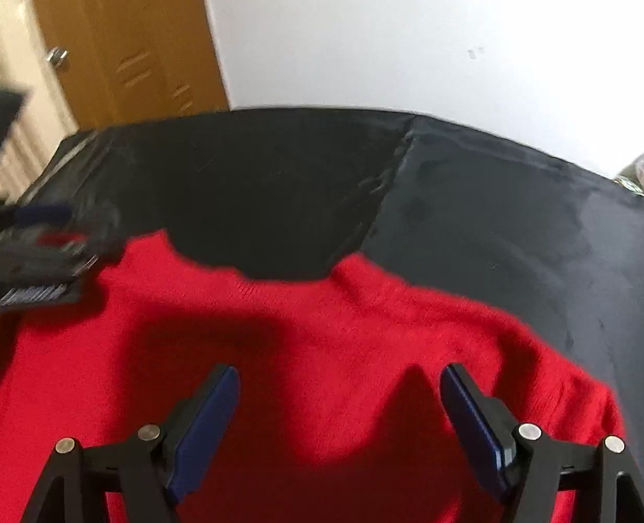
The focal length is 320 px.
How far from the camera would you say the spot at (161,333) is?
15.5 centimetres
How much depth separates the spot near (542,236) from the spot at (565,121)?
80.1 centimetres
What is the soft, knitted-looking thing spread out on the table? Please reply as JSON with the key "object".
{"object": "sweater"}
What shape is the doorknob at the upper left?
Rounded, like a knob
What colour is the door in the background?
The door is brown.
